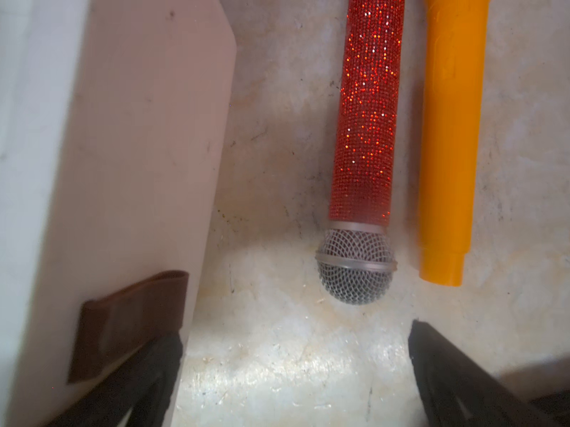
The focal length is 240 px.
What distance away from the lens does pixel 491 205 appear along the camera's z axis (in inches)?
6.64

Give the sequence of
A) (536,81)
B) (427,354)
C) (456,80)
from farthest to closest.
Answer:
(536,81), (456,80), (427,354)

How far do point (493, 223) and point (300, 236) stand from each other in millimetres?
140

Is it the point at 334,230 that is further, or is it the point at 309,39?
the point at 309,39

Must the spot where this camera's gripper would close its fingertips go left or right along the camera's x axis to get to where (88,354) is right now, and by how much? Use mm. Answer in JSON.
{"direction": "left", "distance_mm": 55}

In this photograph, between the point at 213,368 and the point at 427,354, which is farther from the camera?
the point at 213,368

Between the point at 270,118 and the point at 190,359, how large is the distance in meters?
0.197

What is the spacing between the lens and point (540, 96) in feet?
0.546

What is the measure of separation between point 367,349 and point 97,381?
0.166 meters

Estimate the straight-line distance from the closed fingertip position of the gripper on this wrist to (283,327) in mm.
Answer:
100

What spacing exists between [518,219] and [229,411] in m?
0.256

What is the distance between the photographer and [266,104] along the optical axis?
0.201 m

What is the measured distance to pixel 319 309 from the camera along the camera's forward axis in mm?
185

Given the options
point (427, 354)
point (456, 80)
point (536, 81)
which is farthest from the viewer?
point (536, 81)

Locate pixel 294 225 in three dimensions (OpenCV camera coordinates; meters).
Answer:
(0.008, 0.009, 0.191)

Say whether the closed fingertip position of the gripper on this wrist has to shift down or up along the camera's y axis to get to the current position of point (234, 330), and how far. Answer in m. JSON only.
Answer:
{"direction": "down", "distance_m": 0.038}

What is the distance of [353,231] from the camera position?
142 mm

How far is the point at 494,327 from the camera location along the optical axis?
16.5 cm

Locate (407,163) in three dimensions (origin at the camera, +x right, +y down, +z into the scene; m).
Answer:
(0.094, -0.036, 0.179)

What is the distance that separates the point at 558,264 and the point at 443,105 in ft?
0.434

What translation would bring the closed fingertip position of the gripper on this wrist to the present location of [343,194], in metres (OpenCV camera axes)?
(0.033, -0.061, 0.055)

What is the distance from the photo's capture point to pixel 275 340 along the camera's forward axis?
19.0 centimetres

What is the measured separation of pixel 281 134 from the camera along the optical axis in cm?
19.7

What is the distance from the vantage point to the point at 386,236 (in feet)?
0.481

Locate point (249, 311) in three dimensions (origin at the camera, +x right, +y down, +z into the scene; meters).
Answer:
(-0.028, 0.074, 0.194)

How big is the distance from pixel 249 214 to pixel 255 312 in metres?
0.074

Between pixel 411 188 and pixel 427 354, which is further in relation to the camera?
pixel 411 188
